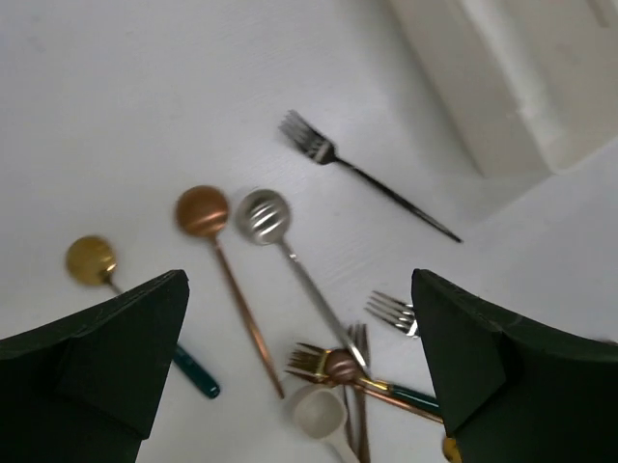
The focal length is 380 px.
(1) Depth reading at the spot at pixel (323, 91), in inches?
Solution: 14.7 inches
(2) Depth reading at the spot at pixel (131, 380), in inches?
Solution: 4.1 inches
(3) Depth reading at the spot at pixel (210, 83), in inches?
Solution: 13.9 inches
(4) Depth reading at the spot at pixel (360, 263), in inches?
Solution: 14.6 inches
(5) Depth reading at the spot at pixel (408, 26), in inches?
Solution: 15.0 inches
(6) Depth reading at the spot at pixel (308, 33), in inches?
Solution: 14.7 inches
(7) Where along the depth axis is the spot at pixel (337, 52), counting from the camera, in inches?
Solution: 14.9 inches
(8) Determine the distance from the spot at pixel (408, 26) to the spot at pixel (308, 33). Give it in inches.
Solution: 4.0 inches
